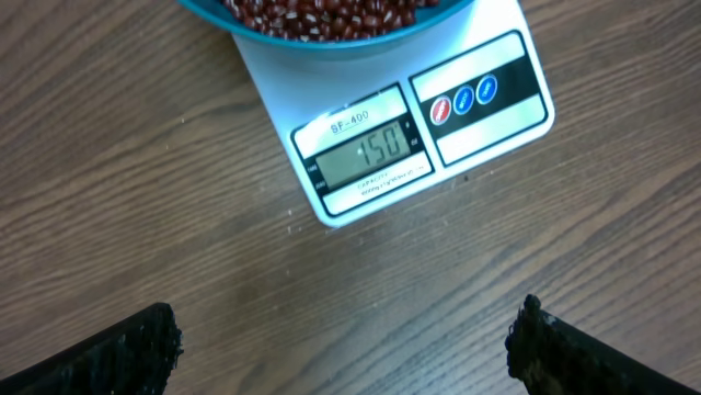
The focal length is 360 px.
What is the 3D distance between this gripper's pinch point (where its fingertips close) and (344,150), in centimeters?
12.6

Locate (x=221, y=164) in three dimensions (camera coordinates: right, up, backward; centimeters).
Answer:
(-8.2, 2.2, -22.3)

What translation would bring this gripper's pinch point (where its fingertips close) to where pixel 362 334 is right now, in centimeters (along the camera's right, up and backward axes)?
(0.7, -5.3, -13.4)

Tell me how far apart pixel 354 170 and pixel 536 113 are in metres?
0.111

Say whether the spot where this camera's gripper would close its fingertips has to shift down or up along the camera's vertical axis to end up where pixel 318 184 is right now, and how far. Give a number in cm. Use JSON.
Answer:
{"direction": "up", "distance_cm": 4.2}

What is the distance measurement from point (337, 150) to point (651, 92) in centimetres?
20.0

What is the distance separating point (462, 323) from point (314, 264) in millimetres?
102

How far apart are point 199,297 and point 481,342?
0.603 ft

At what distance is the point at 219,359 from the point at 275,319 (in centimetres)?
4.5

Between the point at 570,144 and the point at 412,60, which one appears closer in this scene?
the point at 412,60

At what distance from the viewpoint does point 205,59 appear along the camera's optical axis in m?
0.220

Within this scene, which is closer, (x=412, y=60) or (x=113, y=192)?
(x=412, y=60)

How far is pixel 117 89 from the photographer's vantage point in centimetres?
22.0

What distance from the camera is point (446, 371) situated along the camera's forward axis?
9.06 inches

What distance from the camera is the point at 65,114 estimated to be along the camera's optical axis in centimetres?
22.1

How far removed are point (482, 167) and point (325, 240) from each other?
0.357ft

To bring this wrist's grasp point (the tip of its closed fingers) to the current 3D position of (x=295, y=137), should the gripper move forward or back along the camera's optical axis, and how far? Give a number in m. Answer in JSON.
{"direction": "forward", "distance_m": 0.108}

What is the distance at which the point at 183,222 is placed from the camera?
225mm

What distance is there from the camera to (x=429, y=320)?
0.749 ft

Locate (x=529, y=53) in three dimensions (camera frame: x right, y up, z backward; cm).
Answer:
(10.1, 8.2, -20.0)

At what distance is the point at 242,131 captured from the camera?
0.222 m

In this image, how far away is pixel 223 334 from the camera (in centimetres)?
22.9

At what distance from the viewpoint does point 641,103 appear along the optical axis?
8.71 inches

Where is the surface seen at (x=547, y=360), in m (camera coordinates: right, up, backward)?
(0.046, -0.038, -0.083)

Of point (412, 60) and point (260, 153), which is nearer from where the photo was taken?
point (412, 60)
